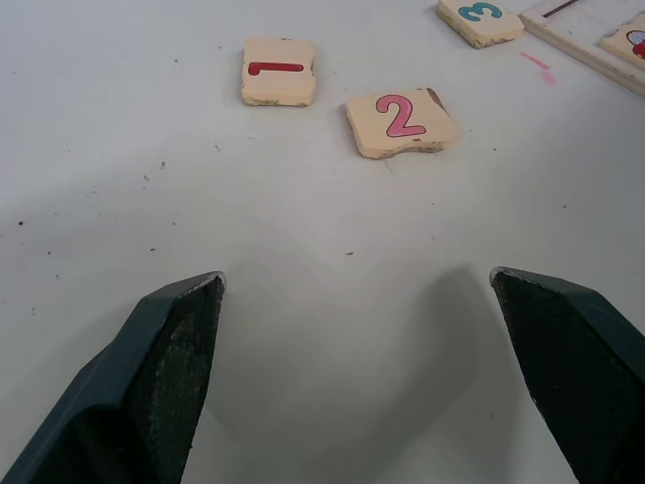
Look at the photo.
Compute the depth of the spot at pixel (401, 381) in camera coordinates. 9.5 cm.
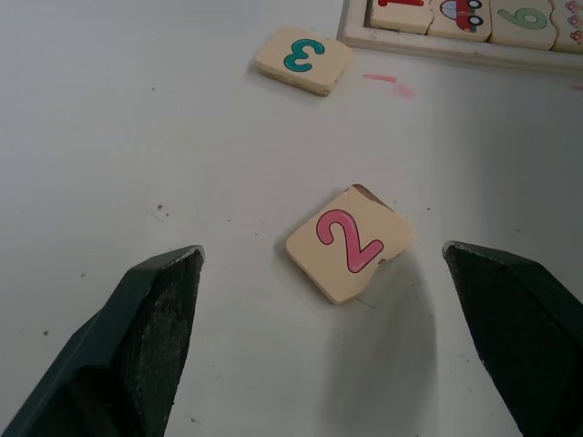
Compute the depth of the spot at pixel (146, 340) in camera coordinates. 6.5 cm.
